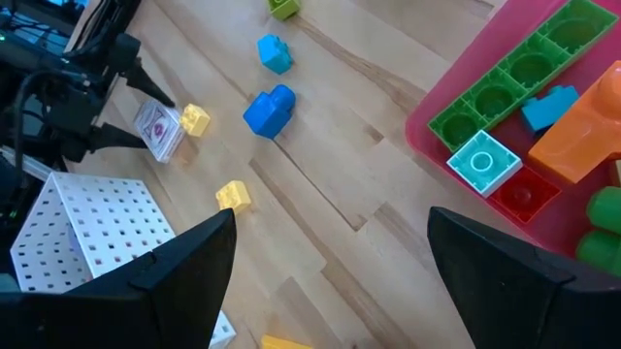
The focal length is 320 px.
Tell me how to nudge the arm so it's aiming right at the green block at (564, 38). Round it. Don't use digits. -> right: seventeen centimetres / up: seven centimetres
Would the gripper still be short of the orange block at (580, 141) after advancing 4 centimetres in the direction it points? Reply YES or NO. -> YES
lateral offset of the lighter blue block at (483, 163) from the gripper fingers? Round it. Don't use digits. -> right: eleven centimetres
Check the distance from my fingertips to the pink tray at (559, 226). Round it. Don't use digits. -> twenty-one centimetres
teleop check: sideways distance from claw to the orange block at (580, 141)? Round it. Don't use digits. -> right: fifteen centimetres
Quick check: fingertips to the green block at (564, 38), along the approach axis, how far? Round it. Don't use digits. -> fourteen centimetres
